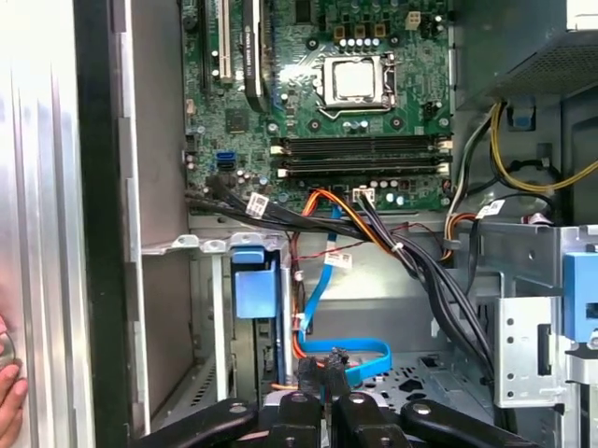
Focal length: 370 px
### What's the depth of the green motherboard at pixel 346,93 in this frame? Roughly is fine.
333 mm

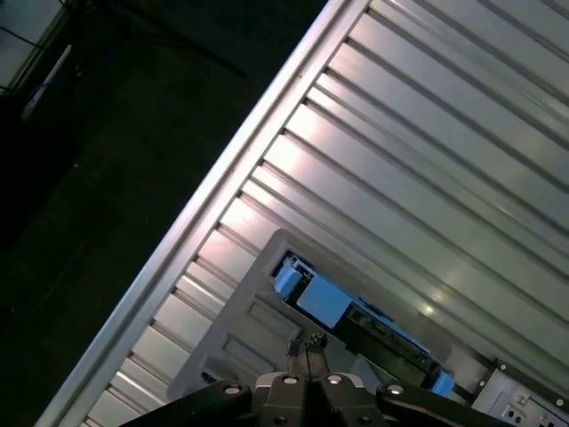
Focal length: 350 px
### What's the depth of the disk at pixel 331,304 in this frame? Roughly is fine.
204 mm

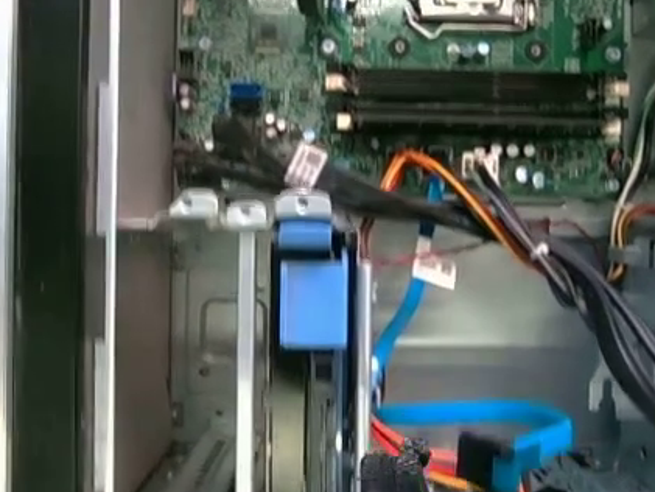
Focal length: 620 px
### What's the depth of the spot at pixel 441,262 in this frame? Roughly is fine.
296 mm

